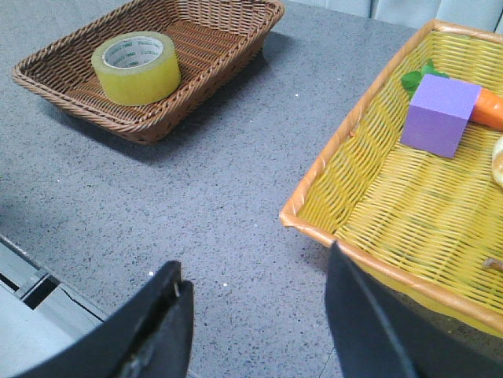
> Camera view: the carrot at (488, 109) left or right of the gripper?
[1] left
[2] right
[2]
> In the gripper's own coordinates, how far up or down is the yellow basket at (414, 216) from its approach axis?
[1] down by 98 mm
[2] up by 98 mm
[1]
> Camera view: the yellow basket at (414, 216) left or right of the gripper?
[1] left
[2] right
[2]
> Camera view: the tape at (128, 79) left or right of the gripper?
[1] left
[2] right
[1]
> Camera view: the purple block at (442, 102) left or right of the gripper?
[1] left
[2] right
[2]
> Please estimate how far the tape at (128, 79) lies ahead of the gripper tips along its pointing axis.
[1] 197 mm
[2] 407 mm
[2]
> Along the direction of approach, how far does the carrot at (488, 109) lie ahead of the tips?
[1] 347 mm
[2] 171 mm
[1]
